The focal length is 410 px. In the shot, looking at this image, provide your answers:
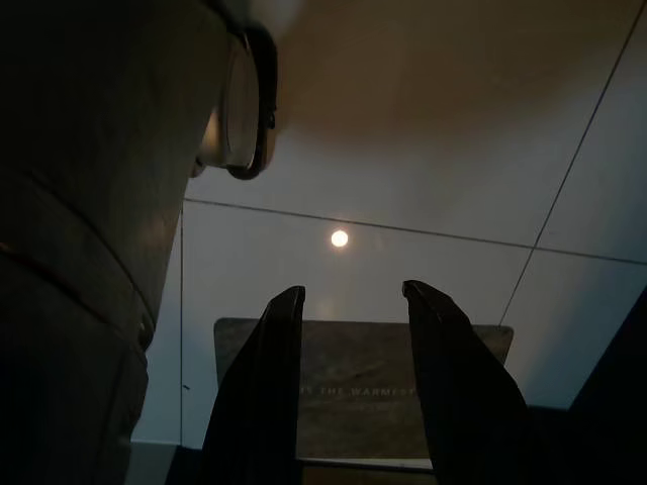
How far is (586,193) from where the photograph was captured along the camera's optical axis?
0.644 meters

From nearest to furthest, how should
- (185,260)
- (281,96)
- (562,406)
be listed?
(281,96)
(185,260)
(562,406)

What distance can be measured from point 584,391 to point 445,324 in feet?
3.146

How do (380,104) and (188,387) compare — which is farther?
(188,387)

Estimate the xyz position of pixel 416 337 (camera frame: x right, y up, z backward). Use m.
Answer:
(0.023, -0.025, -0.100)

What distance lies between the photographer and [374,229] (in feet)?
2.190

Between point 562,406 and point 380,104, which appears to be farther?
point 562,406

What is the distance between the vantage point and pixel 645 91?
574 mm

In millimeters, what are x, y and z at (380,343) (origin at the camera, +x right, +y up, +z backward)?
(108, -206, -775)

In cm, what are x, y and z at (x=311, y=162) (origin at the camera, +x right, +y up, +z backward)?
(-1.8, 11.0, -61.3)

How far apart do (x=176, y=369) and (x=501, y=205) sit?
2.200ft

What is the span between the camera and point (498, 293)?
0.728 metres

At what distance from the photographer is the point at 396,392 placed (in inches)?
32.72

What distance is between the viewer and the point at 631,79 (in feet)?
1.855

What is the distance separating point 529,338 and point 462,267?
224 mm

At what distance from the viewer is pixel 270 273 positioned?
0.702m

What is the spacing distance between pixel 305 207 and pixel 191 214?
184mm

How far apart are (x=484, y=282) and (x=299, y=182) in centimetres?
37.2

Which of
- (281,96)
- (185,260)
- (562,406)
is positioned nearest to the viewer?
(281,96)

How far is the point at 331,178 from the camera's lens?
24.62 inches

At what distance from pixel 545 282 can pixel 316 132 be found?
0.483m

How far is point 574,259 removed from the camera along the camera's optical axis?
70.0 centimetres
